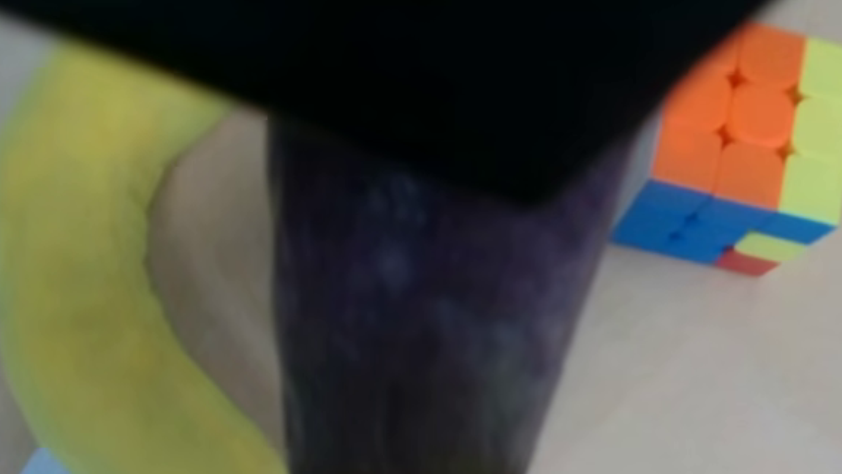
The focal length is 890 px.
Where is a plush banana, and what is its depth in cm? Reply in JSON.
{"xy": [108, 389], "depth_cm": 23.6}
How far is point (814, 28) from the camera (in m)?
0.32
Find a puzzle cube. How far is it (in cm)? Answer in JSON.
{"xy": [736, 183], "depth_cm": 24.8}
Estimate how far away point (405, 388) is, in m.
0.09
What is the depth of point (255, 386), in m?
0.28
